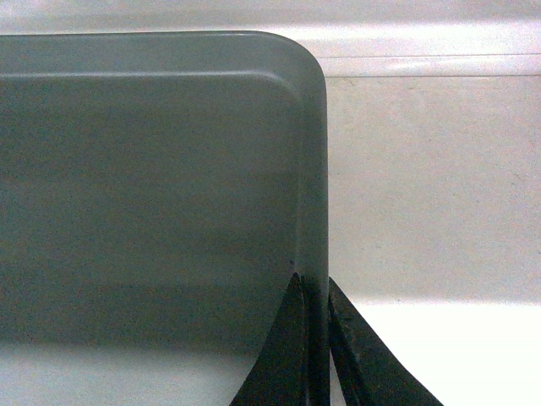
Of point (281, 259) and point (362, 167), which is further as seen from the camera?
point (362, 167)

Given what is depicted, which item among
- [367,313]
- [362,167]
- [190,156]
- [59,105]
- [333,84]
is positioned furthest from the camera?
[333,84]

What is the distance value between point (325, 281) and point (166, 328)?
0.049 meters

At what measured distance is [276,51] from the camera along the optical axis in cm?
14.3

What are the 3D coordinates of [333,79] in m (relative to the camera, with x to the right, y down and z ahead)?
(0.053, -0.121, 0.315)

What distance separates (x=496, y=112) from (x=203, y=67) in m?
0.250

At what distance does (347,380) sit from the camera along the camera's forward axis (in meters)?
0.070

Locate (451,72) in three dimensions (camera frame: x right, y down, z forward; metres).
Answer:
(0.159, -0.125, 0.306)

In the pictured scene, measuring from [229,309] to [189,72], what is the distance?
0.112 meters

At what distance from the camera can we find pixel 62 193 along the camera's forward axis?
0.128m

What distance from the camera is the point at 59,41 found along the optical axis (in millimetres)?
153

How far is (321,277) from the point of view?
0.309ft

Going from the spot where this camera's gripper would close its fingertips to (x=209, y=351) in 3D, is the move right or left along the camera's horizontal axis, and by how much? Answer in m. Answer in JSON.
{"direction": "left", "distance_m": 0.028}

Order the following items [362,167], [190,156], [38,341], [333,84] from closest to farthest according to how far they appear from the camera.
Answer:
[38,341] → [190,156] → [362,167] → [333,84]

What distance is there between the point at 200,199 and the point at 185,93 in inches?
2.33

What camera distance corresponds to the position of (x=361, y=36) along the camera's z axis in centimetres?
29.0

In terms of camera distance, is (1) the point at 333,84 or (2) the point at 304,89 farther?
(1) the point at 333,84

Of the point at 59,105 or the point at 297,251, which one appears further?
the point at 59,105

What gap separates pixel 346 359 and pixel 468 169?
227 millimetres

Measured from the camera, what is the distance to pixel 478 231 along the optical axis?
219 millimetres

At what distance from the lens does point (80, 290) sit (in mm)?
107

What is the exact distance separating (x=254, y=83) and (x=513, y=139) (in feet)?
0.731

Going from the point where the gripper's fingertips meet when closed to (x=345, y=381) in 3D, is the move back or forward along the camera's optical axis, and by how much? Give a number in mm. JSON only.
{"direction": "back", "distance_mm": 30}

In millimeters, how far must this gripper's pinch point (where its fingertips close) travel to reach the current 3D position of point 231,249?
28

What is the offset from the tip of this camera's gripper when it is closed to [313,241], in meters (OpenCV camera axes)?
(0.003, -0.013, 0.009)

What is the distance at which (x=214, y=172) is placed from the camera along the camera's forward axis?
0.128m

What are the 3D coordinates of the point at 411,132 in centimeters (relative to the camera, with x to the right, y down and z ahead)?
(10.9, -6.2, 27.3)
